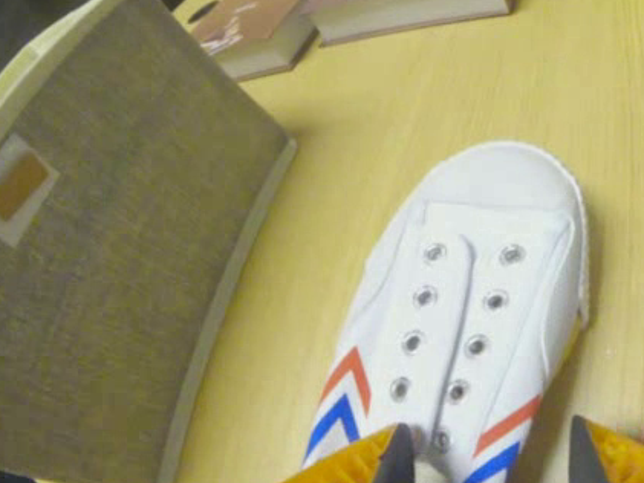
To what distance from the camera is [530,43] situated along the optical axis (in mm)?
289

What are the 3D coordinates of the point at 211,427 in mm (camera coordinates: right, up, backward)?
(-74, -122, -278)

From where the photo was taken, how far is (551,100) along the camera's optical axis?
25.6 centimetres

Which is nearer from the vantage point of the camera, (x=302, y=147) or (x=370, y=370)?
(x=370, y=370)

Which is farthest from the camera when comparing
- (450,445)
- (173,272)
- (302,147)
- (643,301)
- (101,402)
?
(302,147)

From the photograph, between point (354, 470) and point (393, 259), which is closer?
point (354, 470)

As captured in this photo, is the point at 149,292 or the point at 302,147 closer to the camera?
the point at 149,292

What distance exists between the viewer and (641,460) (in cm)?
9.8

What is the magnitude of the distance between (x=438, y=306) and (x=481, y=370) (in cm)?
3.3

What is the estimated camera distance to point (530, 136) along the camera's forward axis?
252mm

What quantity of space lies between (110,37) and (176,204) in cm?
11.2

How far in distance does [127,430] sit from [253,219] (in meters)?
0.172

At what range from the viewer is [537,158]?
196 millimetres

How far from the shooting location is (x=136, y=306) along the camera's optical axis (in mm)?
266

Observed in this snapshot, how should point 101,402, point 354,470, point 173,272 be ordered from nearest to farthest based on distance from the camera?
point 354,470
point 101,402
point 173,272

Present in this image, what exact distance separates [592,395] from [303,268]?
0.583 feet

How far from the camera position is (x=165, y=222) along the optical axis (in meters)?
0.277

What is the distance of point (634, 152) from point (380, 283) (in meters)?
0.148

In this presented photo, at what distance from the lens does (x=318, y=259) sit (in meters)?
0.292

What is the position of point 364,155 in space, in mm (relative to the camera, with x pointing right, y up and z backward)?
(25, 62, -315)

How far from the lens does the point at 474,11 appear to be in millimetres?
326

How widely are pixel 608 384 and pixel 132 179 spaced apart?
253 mm

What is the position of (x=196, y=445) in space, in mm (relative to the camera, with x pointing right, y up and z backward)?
(-87, -137, -280)
